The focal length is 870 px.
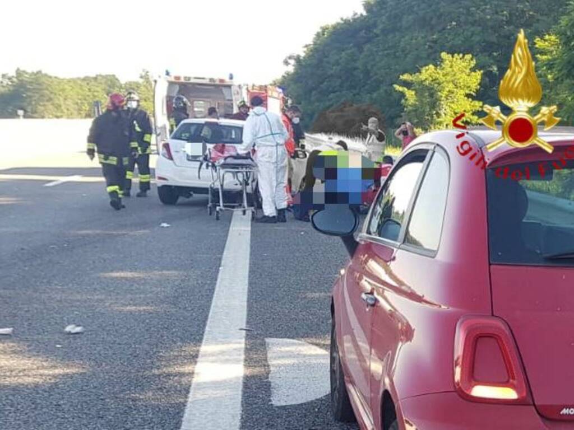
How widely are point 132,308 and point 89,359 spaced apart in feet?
5.25

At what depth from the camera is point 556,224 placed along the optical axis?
3.08 meters

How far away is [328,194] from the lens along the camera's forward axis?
9.62 metres

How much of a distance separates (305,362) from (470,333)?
339 cm

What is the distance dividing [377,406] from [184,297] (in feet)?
16.4

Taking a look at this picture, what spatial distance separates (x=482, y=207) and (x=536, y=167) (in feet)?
0.98

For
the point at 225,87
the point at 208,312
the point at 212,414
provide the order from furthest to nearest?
1. the point at 225,87
2. the point at 208,312
3. the point at 212,414

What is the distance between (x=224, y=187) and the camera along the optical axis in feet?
48.9

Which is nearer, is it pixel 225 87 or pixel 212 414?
pixel 212 414

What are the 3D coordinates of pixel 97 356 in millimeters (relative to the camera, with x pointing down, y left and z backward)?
(973, 1301, -5957)

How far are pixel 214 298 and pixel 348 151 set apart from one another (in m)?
4.38

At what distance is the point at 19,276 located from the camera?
8852mm

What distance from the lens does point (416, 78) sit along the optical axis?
36844mm

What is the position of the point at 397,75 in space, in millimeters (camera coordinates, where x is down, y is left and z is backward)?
(-9200, -7245, -57000)

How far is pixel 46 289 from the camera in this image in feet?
26.9

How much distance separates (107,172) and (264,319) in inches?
348

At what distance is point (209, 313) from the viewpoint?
728 cm

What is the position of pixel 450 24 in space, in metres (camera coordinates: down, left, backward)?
(-12.34, -10.60, -56.03)

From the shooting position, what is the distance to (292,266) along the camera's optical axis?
31.5 feet

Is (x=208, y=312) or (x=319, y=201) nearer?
(x=208, y=312)

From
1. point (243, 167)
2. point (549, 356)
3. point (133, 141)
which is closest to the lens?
point (549, 356)

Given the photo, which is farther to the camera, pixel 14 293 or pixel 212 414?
pixel 14 293

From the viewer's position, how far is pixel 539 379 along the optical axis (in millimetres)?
2457
